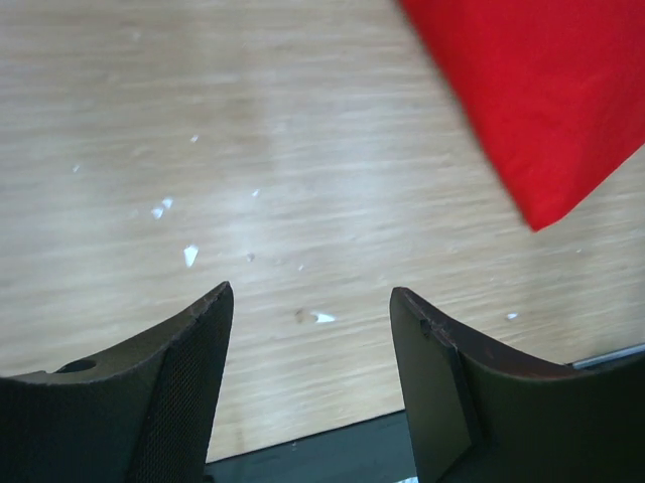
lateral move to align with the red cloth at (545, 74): Right 7 inches.
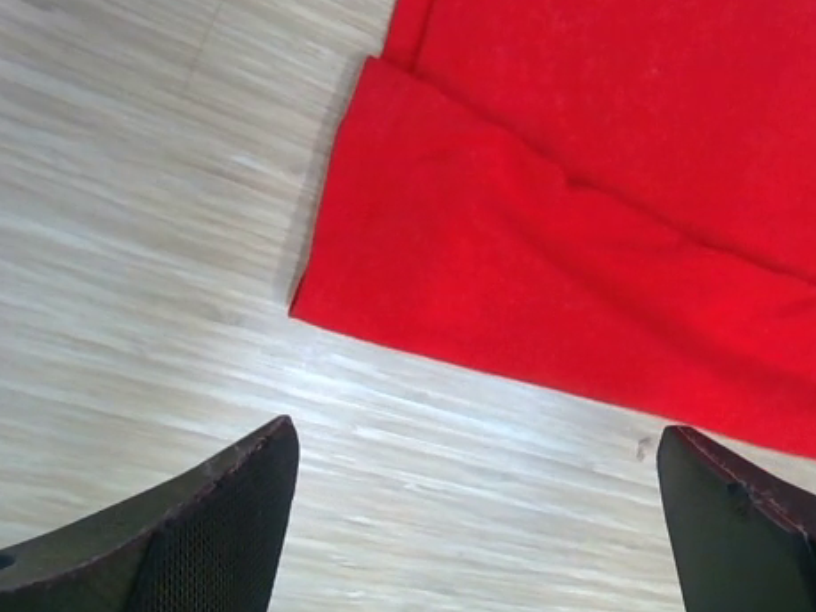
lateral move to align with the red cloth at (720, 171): Right 4 inches.
